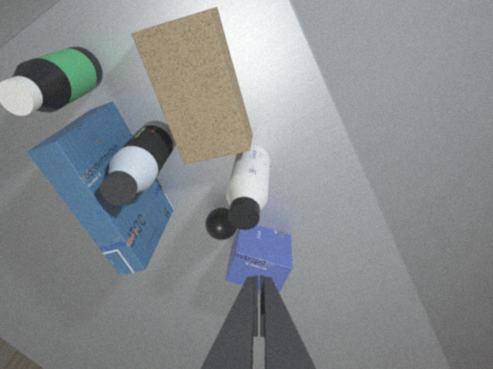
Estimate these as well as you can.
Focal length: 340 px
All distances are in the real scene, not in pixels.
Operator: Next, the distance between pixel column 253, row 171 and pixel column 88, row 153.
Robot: 16.2 centimetres.
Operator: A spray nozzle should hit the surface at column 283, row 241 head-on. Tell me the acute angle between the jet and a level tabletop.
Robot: 0 degrees.
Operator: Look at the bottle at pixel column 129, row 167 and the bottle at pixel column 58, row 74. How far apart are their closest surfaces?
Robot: 6.3 centimetres.
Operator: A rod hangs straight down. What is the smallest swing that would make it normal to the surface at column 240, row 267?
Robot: 0 degrees.
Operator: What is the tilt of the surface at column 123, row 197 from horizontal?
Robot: 0 degrees.
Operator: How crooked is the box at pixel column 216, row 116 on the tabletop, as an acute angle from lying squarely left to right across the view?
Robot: 75 degrees.
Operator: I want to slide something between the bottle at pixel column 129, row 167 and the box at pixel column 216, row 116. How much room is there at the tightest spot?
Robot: 1.5 centimetres.
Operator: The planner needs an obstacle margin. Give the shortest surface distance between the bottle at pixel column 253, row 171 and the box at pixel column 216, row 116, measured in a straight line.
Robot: 1.2 centimetres.
